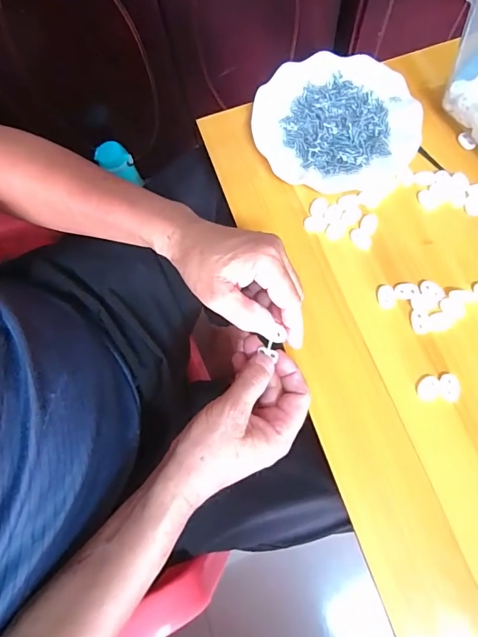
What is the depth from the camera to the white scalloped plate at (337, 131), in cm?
46.2
